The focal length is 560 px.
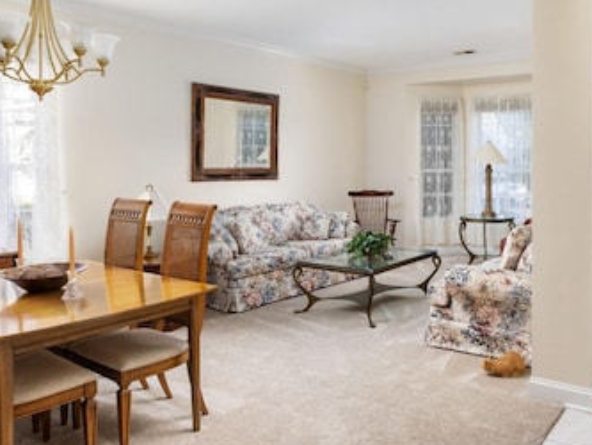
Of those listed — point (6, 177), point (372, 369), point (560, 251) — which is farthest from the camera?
point (6, 177)

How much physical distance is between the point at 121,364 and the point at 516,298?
7.84 feet

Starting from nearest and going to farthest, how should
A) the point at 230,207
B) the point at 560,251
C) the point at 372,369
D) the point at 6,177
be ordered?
1. the point at 560,251
2. the point at 372,369
3. the point at 6,177
4. the point at 230,207

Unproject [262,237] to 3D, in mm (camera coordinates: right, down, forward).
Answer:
(-314, 141, 5814)

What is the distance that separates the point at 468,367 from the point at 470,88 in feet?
16.4

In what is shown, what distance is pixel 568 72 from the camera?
272 cm

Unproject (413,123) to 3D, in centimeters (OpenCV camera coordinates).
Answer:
(161, -135, 737)

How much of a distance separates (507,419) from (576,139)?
1.47 metres

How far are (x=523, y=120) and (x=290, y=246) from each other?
3.65 metres

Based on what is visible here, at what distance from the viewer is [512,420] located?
2.74 m

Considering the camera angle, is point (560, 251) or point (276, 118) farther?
point (276, 118)

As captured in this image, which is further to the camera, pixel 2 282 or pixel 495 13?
pixel 495 13

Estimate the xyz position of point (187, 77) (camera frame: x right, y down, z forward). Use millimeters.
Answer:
(-1039, -1436, 5585)

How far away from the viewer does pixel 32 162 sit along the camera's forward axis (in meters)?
4.55

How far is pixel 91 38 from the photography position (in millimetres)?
3117

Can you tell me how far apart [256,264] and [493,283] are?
2191mm

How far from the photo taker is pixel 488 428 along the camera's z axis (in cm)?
269

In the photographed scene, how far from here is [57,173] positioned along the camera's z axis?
4.70m

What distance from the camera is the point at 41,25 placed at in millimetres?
3049

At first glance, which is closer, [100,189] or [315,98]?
[100,189]

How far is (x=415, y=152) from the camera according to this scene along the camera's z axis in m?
7.41

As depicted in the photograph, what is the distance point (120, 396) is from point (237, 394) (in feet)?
2.58

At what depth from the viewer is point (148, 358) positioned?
2720 mm
